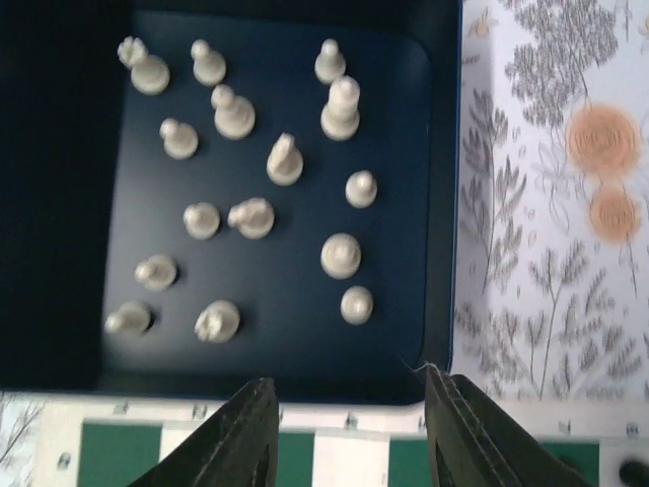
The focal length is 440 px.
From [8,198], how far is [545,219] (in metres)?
0.250

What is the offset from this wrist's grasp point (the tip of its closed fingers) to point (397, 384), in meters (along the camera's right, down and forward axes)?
(0.028, 0.035, 0.120)

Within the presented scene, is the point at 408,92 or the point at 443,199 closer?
the point at 443,199

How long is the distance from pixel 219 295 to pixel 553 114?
0.204 metres

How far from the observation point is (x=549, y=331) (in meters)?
0.221

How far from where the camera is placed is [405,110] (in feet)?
0.752

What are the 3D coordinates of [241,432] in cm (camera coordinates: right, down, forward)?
(-1.3, 3.0, 7.1)

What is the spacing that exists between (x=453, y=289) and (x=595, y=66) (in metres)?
0.169

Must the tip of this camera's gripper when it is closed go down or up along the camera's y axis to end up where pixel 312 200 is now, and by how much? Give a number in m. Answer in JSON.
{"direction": "up", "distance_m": 0.057}

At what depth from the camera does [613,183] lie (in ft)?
0.750

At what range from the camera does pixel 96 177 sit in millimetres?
225

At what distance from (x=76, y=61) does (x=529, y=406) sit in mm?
289

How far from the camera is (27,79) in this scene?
19.1cm

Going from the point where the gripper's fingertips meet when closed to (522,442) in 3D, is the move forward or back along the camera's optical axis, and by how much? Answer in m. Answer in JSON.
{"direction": "back", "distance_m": 0.034}

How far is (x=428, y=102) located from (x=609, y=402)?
185 mm

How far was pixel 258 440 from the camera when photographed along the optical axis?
7.9 cm

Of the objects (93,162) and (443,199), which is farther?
(93,162)

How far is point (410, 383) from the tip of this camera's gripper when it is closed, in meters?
0.126

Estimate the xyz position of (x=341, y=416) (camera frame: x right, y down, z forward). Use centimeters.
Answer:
(0.9, 8.6, 21.5)

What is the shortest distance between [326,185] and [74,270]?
5.16 inches

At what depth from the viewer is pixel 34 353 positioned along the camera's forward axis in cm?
19.9

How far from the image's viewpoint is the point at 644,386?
8.60 inches

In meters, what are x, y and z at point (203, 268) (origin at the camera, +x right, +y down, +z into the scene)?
(-0.060, 0.012, 0.222)

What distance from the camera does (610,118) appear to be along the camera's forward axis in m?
0.232
